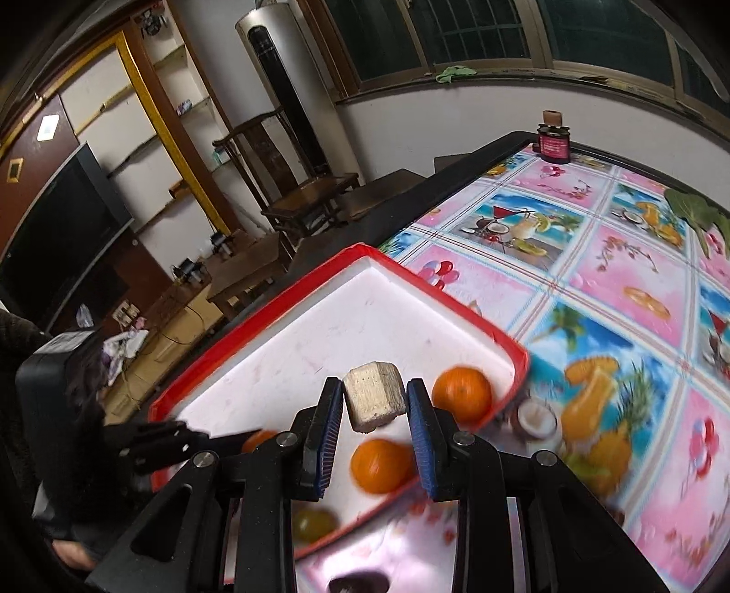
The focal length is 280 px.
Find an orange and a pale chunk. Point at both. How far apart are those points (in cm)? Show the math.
Orange: pixel (462, 392), depth ≈ 14.6 cm
Pale chunk: pixel (373, 386), depth ≈ 12.0 cm
Difference in the image plane ≈ 5.0 cm
Depth difference = 14.6 - 12.0 = 2.6 cm
Total distance = √(difference in the image plane² + depth difference²) = √(5.0² + 2.6²) = 5.6 cm
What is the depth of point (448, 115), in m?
1.113
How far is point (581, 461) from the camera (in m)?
0.117
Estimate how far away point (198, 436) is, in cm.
15.1
